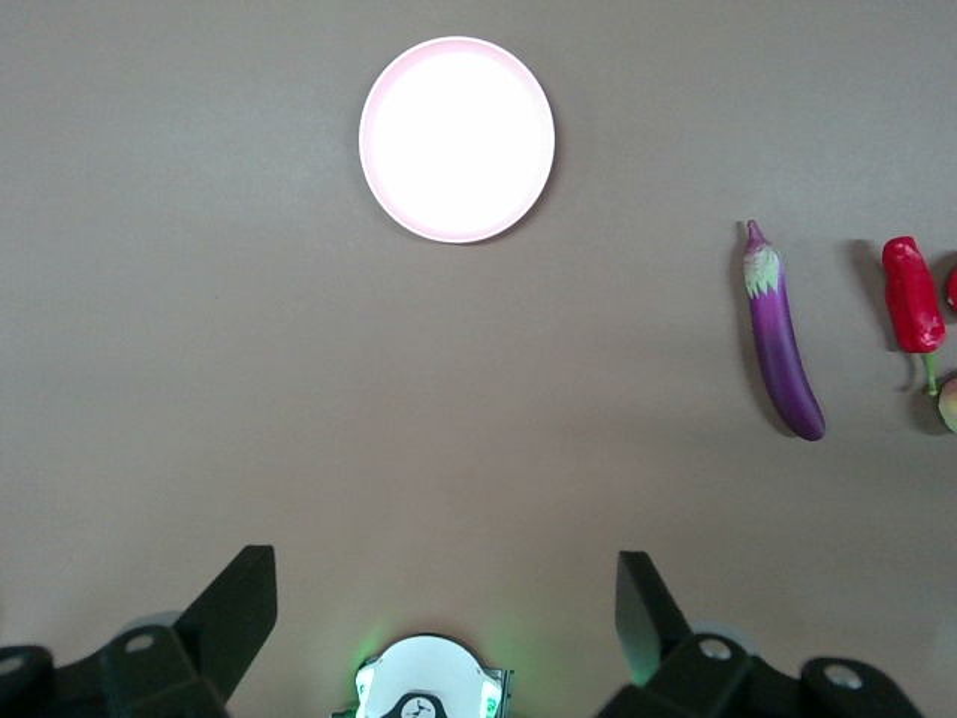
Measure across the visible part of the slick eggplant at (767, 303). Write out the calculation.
Physical size ~ 23.6 cm
Edges: (747, 227), (803, 437)
Size in pixels = sqrt((803 - 747)**2 + (437 - 227)**2) = 217 px
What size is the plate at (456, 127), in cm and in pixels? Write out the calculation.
Physical size ~ 19.7 cm
Edges: (456, 38), (456, 243)
Size in pixels = 243 - 38 = 205 px
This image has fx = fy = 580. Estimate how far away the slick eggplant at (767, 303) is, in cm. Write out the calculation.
Distance = focal length * physical size / size in pixels = 580 * 23.6 / 217 = 63.1 cm
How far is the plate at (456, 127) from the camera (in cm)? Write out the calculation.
Distance = focal length * physical size / size in pixels = 580 * 19.7 / 205 = 55.7 cm
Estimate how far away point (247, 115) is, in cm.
60.9
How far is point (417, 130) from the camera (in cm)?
59.8
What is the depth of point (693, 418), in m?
0.659
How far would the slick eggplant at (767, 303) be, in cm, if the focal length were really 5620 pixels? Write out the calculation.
Distance = focal length * physical size / size in pixels = 5620 * 23.6 / 217 = 611.2 cm
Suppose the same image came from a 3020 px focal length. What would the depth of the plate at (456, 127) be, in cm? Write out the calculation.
Distance = focal length * physical size / size in pixels = 3020 * 19.7 / 205 = 290.2 cm
